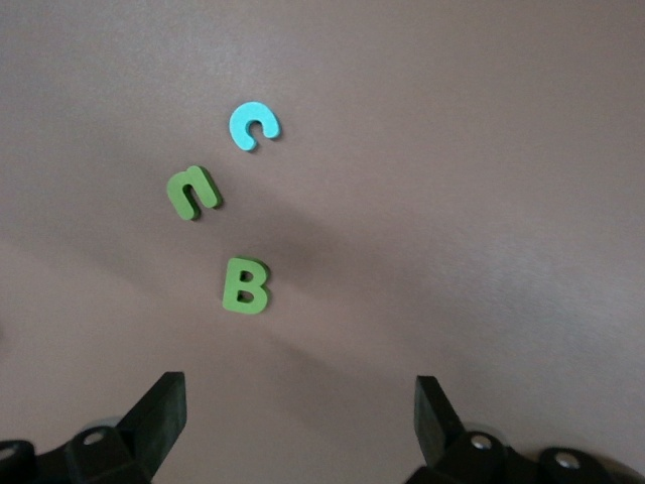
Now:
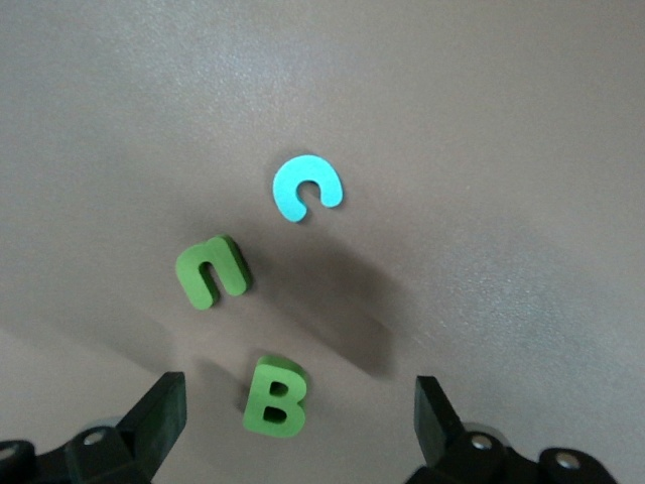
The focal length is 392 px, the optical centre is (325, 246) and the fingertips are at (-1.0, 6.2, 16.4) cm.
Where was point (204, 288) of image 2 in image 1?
[187, 204]
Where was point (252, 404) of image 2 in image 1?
[228, 289]
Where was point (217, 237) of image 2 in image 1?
[194, 166]
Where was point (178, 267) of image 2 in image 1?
[168, 189]
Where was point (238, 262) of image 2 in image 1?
[210, 183]
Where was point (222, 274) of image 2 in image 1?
[199, 193]
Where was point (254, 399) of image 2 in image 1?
[229, 285]
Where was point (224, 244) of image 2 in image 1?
[199, 171]
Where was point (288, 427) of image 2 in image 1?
[255, 305]
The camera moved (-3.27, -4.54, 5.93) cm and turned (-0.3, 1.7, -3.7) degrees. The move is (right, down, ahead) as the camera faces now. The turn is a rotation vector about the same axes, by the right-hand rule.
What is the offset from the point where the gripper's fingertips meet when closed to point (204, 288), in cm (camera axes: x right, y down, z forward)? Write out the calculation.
Same point in image 1: (187, 204)
Lens distortion: small
Without the rotation = (187, 204) rotated by (0.3, -1.7, 3.7) degrees = (177, 192)
Shift in y = 192 − 288 = -96 px
Pixels from centre = 192 − 246 = -54 px
Depth = (focal length × move down − pixels from centre × move ahead) ÷ shift = (392 × (-4.54) − (-54) × 5.93) ÷ (-96) = (-1779.68 − (-320.22)) ÷ (-96) = -1459.46 ÷ (-96) = 15.2 cm
Right of the camera = (x − centre x) × depth ÷ focal length = (204 − 325) × 15.2 ÷ 392 = -4.7 cm
Down from the camera = (y − centre y) × depth ÷ focal length = (288 − 246) × 15.2 ÷ 392 = 1.6 cm
Offset = (right, down, depth) − fingertips = (-4.7, 1.6, 15.2) − (-1.0, 6.2, 16.4) = (-3.7, -4.6, -1.2) cm
Between the fingers? no
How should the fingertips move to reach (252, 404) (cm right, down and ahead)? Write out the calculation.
Same point in image 1: (228, 289)
Lens distortion: small
Without the rotation = (228, 289) rotated by (0.3, -1.7, 3.7) degrees = (213, 280)
Shift in y = 280 − 404 = -124 px
Pixels from centre = 280 − 246 = 34 px
Depth = (focal length × move down − pixels from centre × move ahead) ÷ shift = (392 × (-4.54) − 34 × 5.93) ÷ (-124) = (-1779.68 − 201.62) ÷ (-124) = -1981.3 ÷ (-124) = 16.0 cm
Right of the camera = (x − centre x) × depth ÷ focal length = (252 − 325) × 16.0 ÷ 392 = -3.0 cm
Down from the camera = (y − centre y) × depth ÷ focal length = (404 − 246) × 16.0 ÷ 392 = 6.4 cm
Offset = (right, down, depth) − fingertips = (-3.0, 6.4, 16.0) − (-1.0, 6.2, 16.4) = (-2.0, 0.2, -0.4) cm
Between the fingers? yes
